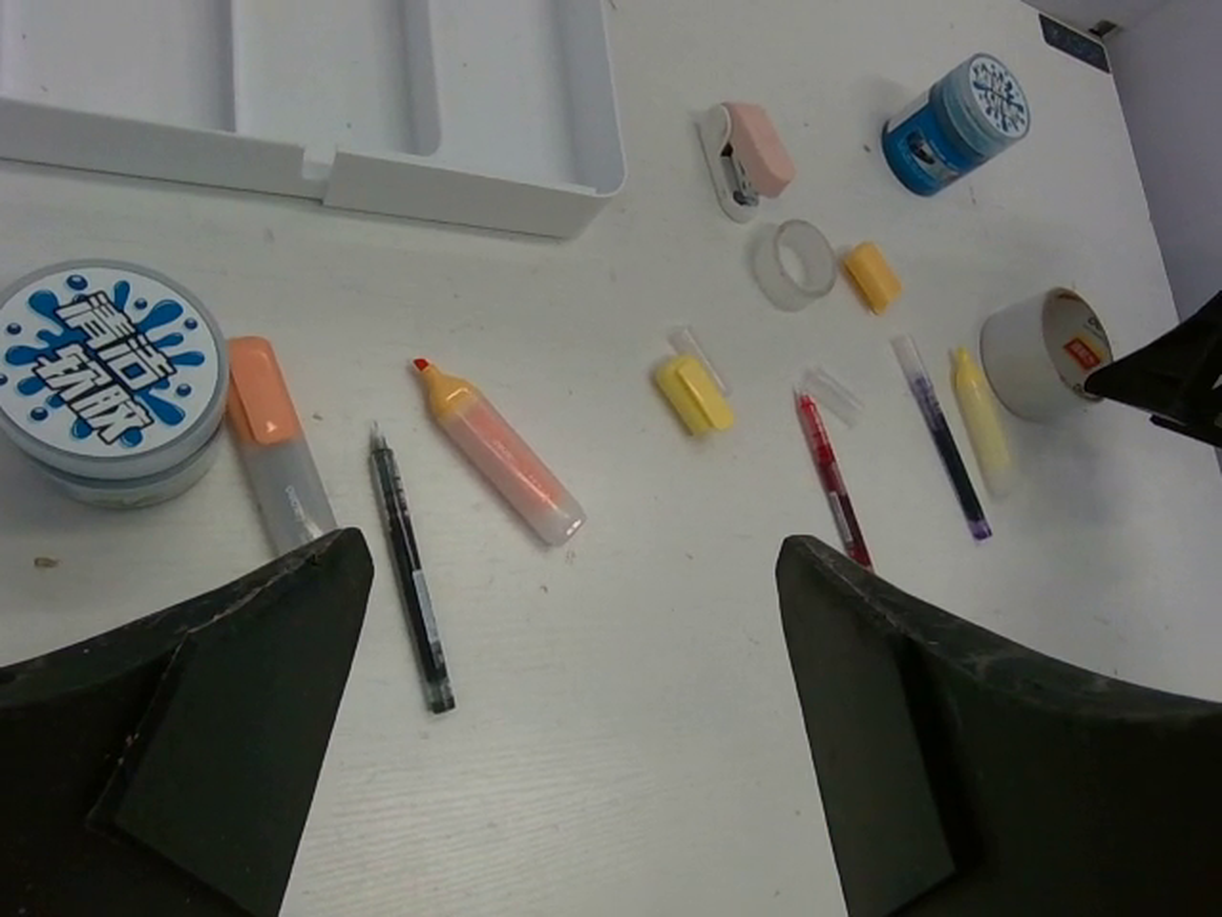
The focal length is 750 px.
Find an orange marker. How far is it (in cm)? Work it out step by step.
Position in the image: (468, 419)
Edge pixels: (417, 360), (572, 536)
Span in the image = √((572 - 417)² + (536 - 360)²) = 235 px
Actual span ≈ 10.3 cm
Depth = focal length · actual span / span in the image = 750 · 10.3 / 235 = 32.9 cm
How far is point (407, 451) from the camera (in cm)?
32.2
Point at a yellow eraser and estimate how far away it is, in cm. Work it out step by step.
Position in the image: (867, 266)
Edge pixels: (856, 249), (890, 302)
Span in the image = √((890 - 856)² + (302 - 249)²) = 63 px
Actual span ≈ 4.0 cm
Depth = focal length · actual span / span in the image = 750 · 4.0 / 63 = 47.6 cm
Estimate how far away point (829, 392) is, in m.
0.449
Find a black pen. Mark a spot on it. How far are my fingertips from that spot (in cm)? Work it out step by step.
Where the fingertips would meet: at (569, 550), depth ≈ 14.9 cm
Black pen: at (409, 574), depth ≈ 30.4 cm
Forward = object depth - fingertip depth = 30.4 - 14.9 = 15.5 cm
Right of the fingertips ≈ -7.1 cm
Down from the fingertips ≈ 2.7 cm
Total distance = √(forward² + right² + down²) = √(15.5² + (-7.1)² + 2.7²) = 17.3 cm
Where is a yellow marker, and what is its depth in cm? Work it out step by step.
Position in the image: (978, 405)
Edge pixels: (960, 348), (1005, 496)
Span in the image = √((1005 - 960)² + (496 - 348)²) = 155 px
Actual span ≈ 10.4 cm
Depth = focal length · actual span / span in the image = 750 · 10.4 / 155 = 50.3 cm
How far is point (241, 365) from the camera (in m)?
0.283
